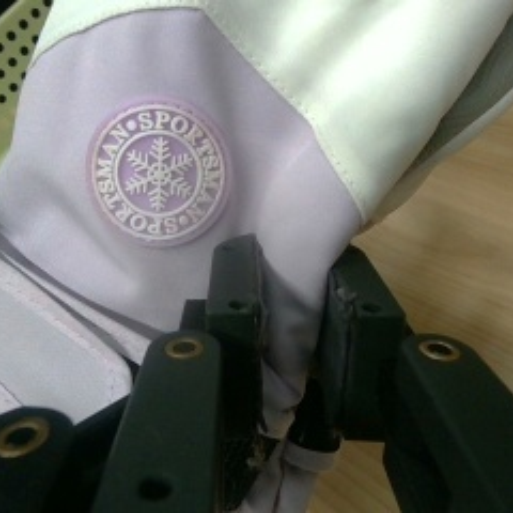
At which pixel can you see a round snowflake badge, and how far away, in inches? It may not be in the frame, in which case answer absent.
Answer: column 159, row 174, 3.6 in
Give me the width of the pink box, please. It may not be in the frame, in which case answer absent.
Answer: absent
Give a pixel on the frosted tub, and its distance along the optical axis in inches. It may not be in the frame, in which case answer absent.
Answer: absent
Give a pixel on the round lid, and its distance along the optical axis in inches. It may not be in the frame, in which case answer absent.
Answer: absent
